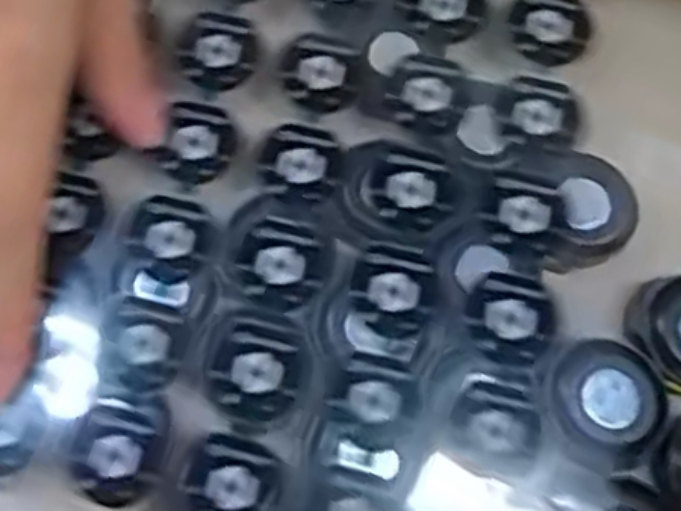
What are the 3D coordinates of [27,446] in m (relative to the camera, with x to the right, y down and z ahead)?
(-0.076, 0.047, 0.235)

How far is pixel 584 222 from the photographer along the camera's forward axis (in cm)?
26.5

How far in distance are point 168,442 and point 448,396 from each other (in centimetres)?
6.9

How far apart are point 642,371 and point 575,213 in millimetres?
41

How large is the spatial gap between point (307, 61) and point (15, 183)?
3.61 inches

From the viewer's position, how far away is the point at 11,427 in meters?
0.236

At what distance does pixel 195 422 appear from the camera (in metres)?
0.243

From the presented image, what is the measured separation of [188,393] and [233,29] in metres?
0.099

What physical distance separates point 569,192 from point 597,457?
0.065 m

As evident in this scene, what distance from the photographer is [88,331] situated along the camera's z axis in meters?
0.244

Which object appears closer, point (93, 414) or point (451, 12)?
point (93, 414)

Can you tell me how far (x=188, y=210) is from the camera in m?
0.253

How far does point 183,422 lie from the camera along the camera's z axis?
0.243 metres

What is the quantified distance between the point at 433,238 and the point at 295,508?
0.248ft

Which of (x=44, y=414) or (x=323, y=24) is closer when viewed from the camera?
(x=44, y=414)

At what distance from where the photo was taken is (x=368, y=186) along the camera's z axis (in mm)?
259

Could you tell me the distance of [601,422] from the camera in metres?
0.255

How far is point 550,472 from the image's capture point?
252 millimetres

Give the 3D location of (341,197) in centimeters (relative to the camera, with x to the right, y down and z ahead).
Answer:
(0.0, -1.5, 25.8)

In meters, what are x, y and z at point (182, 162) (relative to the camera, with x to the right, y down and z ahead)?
(-0.042, -0.024, 0.256)
